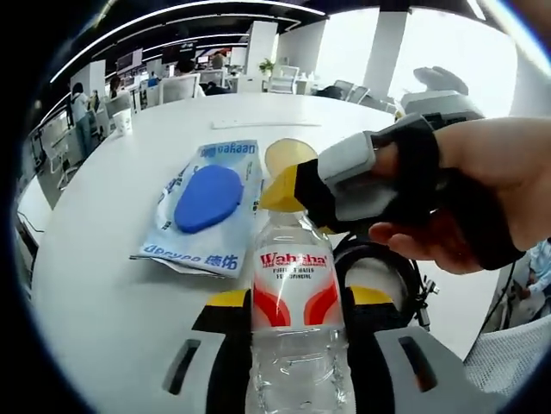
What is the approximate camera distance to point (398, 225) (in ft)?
0.311

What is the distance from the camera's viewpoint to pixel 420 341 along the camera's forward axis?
46 mm

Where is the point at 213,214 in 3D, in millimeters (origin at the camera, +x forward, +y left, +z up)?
(174, 81, -1)

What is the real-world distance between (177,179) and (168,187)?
0.018 metres

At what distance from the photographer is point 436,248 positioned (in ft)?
0.260

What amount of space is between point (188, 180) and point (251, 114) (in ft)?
1.206

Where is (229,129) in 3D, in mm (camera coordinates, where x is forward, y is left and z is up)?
(372, 146, 191)

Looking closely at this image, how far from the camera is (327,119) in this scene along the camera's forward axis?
54.0 centimetres

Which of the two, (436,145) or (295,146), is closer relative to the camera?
(436,145)

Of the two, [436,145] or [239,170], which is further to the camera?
[239,170]

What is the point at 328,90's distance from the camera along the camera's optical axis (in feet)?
6.742

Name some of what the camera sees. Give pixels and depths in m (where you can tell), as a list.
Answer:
- white table (103, 285)
- water bottle (297, 318)
- paper cup (288, 155): 0.211 m

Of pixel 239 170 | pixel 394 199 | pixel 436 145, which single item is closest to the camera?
pixel 436 145

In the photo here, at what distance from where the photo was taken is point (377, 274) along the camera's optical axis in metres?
0.160

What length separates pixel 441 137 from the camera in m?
0.061

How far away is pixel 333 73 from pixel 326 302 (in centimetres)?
398.1

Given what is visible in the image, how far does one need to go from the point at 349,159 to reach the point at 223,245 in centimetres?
12.8

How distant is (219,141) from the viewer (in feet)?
1.066
